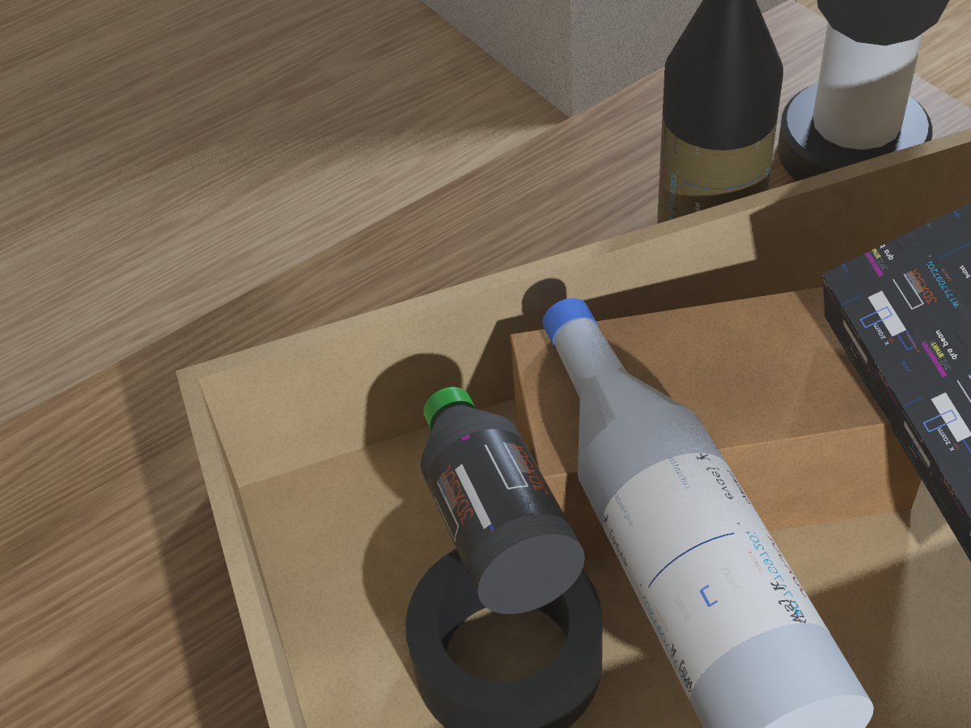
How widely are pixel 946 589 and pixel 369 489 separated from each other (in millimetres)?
371

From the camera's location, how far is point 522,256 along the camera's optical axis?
100.8 cm

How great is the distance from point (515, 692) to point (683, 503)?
151mm

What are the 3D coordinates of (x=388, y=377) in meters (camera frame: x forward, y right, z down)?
(0.852, -0.063, 0.009)

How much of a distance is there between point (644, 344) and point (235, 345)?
32.5cm

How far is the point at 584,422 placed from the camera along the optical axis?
28.86 inches

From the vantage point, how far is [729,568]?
0.636 meters

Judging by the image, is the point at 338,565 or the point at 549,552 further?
the point at 338,565

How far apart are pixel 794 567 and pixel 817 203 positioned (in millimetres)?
244

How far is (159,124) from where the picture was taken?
7.862 feet

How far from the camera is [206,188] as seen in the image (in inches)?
89.57

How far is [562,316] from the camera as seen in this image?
0.790 meters

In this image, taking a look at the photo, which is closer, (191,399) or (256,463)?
(191,399)

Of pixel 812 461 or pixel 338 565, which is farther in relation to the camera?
pixel 338 565

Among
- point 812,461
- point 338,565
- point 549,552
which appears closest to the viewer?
point 549,552

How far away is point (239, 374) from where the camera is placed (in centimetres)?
80.3

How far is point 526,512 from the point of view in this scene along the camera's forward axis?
69.0 cm

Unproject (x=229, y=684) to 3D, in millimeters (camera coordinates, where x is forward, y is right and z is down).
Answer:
(792, -155, 195)

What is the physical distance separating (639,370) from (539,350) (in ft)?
0.209

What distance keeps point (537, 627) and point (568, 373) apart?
15.8cm

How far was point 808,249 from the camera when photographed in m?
0.907

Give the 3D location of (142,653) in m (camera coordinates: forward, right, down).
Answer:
(0.810, -0.213, 0.180)

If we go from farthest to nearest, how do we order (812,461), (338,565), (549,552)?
(338,565) → (812,461) → (549,552)
